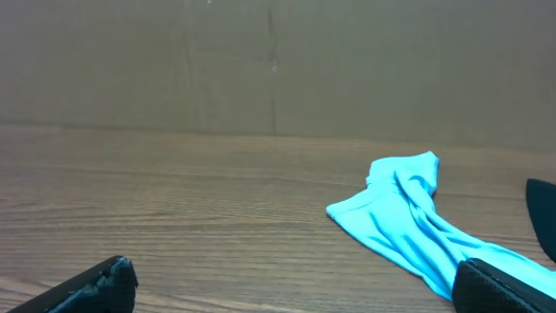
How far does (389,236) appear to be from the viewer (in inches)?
14.27

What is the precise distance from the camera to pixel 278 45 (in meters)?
0.571

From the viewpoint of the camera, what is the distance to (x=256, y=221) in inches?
16.33

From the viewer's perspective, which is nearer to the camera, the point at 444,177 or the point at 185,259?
the point at 185,259

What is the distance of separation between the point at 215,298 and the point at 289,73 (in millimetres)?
393

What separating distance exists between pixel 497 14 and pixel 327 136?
328mm

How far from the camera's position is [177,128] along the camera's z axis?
67.7cm

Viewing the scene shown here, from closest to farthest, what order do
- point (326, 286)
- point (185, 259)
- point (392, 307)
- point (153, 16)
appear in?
point (392, 307), point (326, 286), point (185, 259), point (153, 16)

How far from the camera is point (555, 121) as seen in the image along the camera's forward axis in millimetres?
545

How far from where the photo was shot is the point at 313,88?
1.948 ft

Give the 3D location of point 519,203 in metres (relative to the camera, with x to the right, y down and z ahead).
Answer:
(0.311, 0.061, 0.425)

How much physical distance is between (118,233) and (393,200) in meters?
0.322

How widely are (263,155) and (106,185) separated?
237 mm

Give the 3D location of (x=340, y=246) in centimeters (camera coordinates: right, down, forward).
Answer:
(6.8, 9.7, 36.9)

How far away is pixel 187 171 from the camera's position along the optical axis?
53.2 cm

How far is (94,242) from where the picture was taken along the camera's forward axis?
0.390 m

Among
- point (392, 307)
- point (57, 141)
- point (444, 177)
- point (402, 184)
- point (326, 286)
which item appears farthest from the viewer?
point (57, 141)

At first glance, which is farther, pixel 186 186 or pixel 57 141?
pixel 57 141

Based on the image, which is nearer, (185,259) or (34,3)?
(185,259)

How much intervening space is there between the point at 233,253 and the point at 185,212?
0.103 m

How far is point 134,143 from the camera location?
2.074ft

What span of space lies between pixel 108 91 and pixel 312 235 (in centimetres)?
50.4

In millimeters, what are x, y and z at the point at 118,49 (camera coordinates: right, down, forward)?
(-284, -193, 622)
